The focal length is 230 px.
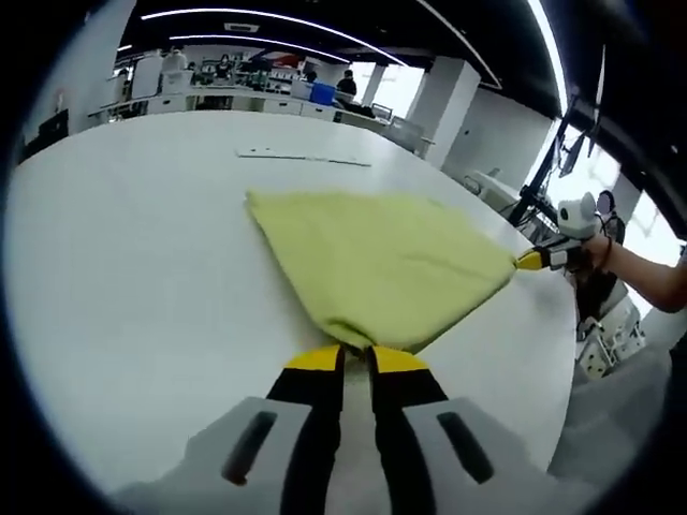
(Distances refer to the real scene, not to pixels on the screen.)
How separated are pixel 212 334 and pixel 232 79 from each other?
19.768 ft

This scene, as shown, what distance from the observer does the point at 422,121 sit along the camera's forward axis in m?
3.956

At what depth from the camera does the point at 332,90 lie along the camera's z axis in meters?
2.055

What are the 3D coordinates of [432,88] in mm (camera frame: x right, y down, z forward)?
(1608, -3365, 3567)

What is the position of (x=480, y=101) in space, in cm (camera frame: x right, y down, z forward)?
(294.8, -351.2, 379.7)

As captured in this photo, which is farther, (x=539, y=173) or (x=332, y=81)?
(x=332, y=81)

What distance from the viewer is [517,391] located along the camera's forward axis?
13.5 centimetres

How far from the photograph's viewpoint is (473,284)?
0.766ft

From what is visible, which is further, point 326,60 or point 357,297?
point 326,60

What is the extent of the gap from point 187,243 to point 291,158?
0.279 meters

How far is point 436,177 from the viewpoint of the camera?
67.1cm

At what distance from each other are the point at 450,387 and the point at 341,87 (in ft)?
17.147

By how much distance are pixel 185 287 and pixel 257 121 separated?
0.635m

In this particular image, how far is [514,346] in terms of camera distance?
181 millimetres

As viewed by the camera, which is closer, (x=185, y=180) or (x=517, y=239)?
(x=185, y=180)

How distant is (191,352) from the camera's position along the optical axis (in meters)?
0.094

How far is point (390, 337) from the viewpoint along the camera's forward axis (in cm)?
13.5
